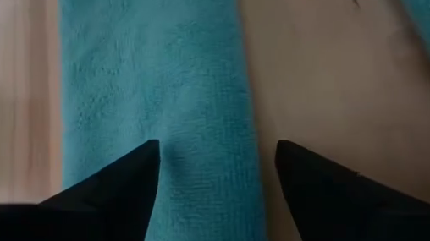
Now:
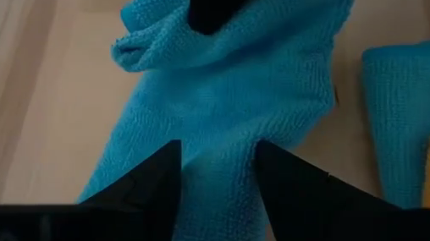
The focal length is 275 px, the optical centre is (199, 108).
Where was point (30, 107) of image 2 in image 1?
[52, 130]
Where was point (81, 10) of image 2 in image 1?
hidden
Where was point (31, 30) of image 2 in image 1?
[35, 59]
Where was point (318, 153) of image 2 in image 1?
[347, 77]
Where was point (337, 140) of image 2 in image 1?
[368, 52]
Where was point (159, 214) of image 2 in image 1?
on the gripper
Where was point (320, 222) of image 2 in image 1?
on the gripper
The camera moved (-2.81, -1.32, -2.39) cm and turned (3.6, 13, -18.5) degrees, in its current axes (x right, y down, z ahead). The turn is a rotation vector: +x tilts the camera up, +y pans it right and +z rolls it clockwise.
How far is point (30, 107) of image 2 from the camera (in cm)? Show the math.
Match in image 1: (52, 130)
Lens distortion: small
With the camera's turn undone = (52, 130) rotated by (-3.6, -13, 18.5) degrees = (-43, 85)
Shift in x = -43 - 30 = -73 px
Pixels from centre = -43 - 199 = -242 px
Depth = (focal length · move right - pixels from centre · move ahead) / shift = (275 · (-2.81) - (-242) · (-2.39)) / (-73) = (-772.75 - 578.38) / (-73) = -1351.13 / (-73) = 18.5 cm
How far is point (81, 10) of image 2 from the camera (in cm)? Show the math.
Match in image 1: hidden, so can't triangulate
Estimated depth ≈ 20.7 cm
